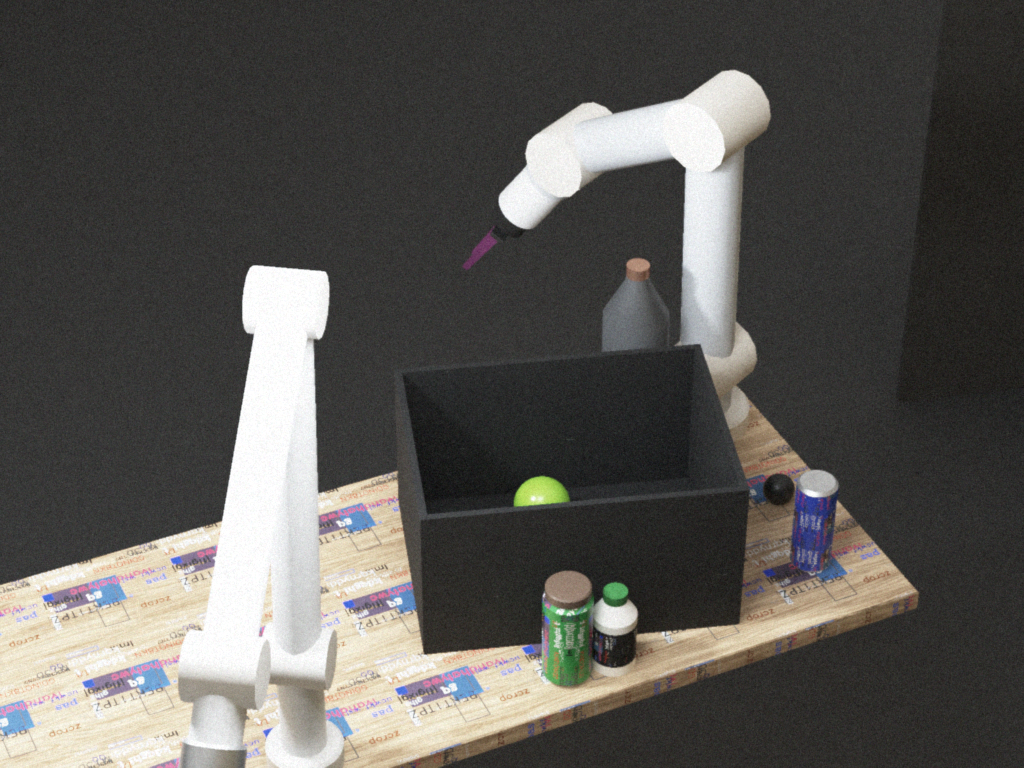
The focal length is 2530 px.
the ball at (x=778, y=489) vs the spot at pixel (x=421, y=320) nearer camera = ball at (x=778, y=489)
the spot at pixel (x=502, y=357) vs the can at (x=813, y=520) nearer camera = can at (x=813, y=520)
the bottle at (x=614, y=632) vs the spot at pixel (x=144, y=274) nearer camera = bottle at (x=614, y=632)
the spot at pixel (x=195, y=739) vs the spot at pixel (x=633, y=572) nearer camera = spot at pixel (x=195, y=739)
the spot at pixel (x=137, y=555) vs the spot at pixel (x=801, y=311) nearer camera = spot at pixel (x=137, y=555)
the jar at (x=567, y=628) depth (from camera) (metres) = 3.0
